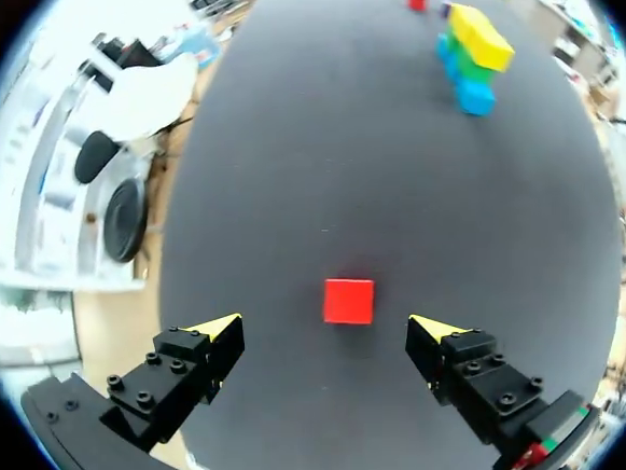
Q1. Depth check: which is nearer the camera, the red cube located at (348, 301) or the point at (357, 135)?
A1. The red cube located at (348, 301)

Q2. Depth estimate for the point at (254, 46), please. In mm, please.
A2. About 254 mm

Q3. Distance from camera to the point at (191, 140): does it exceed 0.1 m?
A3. Yes

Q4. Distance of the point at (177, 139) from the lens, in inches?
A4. About 50 in

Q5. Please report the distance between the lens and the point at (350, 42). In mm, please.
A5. About 219 mm

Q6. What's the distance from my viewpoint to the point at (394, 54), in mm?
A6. About 203 mm

